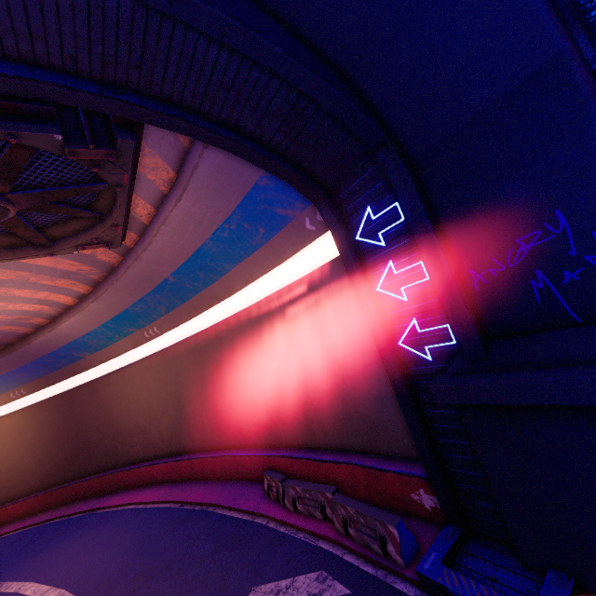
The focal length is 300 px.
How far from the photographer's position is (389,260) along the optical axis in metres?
7.04

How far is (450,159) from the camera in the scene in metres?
5.57

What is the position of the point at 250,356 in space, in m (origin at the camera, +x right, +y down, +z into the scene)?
(-2.19, 2.65, 13.58)

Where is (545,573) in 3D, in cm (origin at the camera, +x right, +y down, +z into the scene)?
(465, 518, 561)

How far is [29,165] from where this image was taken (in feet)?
21.2

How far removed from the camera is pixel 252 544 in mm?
9898

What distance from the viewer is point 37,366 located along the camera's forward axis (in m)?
21.2

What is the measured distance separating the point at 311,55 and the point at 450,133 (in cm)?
286

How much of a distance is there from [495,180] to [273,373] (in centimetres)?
1027

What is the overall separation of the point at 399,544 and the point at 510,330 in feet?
18.3

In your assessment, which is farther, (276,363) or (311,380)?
(276,363)

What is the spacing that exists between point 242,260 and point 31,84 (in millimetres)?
7363

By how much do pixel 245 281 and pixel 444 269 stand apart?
806 centimetres

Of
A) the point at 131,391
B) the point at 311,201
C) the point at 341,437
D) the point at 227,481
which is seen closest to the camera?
the point at 311,201

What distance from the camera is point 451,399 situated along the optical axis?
5941 mm

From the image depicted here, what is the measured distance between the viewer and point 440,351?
21.6ft

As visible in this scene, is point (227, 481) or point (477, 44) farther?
point (227, 481)

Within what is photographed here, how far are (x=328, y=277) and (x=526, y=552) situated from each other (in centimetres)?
753

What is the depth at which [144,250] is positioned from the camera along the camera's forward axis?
1159 cm

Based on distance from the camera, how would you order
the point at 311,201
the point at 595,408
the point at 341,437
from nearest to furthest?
1. the point at 595,408
2. the point at 311,201
3. the point at 341,437

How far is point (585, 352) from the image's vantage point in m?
4.49

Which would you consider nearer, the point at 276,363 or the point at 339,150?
the point at 339,150

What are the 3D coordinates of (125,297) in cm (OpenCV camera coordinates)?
(-877, -2, 1513)
